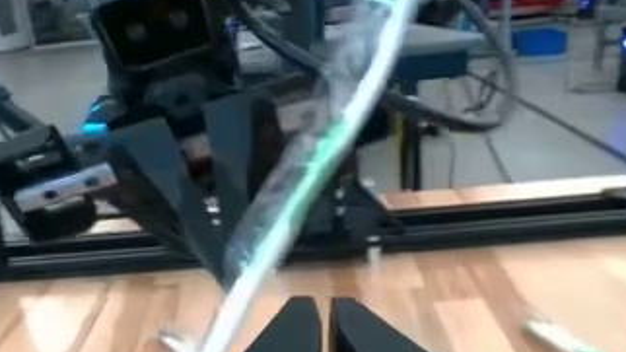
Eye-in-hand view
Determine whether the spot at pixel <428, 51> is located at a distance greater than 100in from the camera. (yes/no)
no

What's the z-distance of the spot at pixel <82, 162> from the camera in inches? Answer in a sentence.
Seen from the camera, the spot at pixel <82, 162> lies at a depth of 11.1in.

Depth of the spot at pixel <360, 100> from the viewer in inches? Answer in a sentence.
The spot at pixel <360, 100> has a depth from the camera of 8.0in.

